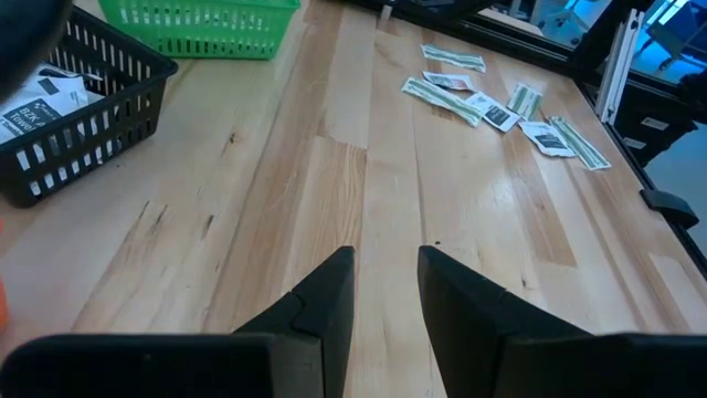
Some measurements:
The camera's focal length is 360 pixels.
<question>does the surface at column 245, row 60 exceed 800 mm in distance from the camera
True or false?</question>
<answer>False</answer>
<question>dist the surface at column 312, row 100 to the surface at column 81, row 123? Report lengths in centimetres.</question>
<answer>18.3 cm</answer>
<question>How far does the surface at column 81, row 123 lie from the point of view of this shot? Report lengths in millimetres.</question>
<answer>177 mm</answer>
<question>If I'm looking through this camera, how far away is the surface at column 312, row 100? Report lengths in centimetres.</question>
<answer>32.3 cm</answer>
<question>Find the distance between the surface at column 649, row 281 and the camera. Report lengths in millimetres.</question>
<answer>294 mm</answer>
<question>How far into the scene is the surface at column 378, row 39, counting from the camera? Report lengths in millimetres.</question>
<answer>446 mm</answer>
